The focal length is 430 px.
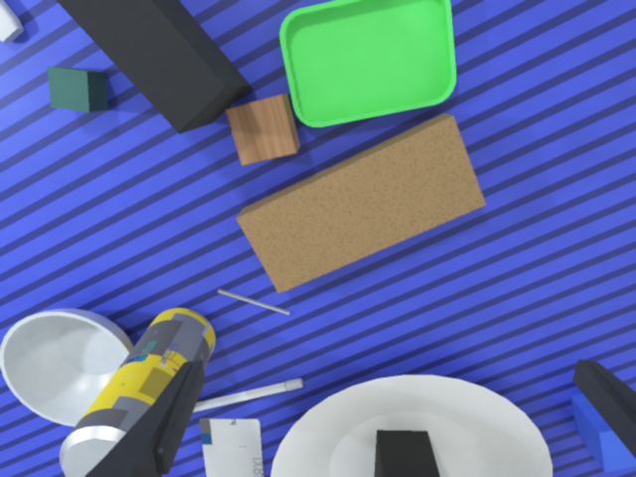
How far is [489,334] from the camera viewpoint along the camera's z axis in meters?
0.348

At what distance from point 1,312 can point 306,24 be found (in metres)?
0.329

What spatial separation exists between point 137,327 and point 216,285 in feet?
0.257

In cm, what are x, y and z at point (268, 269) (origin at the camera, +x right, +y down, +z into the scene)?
(-3.5, 2.2, 30.4)

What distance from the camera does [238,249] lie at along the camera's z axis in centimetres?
32.9

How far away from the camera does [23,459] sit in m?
0.407

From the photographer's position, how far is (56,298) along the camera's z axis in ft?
1.139

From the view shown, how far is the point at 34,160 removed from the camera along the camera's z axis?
1.015 feet

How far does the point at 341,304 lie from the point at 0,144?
10.79 inches

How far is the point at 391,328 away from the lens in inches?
13.71

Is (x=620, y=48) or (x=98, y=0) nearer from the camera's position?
(x=98, y=0)

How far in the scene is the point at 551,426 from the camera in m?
0.377

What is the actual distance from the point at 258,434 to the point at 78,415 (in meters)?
0.150

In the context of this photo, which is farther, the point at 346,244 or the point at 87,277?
the point at 87,277

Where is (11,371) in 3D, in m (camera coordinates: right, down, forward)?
(-0.237, 0.103, 0.333)

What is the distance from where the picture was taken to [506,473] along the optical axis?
384 mm

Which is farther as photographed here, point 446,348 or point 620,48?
point 446,348
